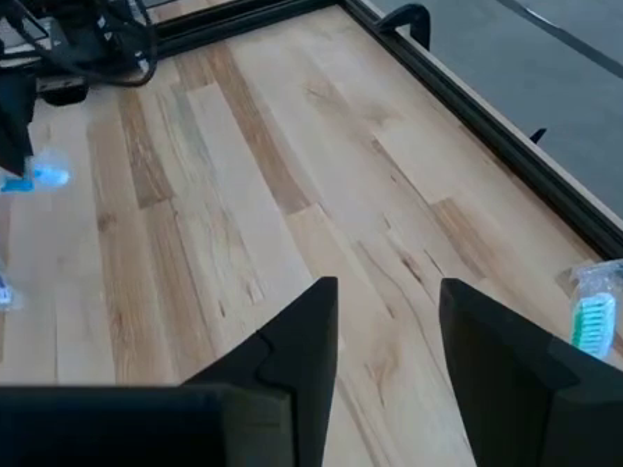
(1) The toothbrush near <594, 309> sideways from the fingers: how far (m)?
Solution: Roughly 0.093 meters right.
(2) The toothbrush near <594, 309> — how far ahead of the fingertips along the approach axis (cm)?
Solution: 6.7 centimeters from the fingertips.
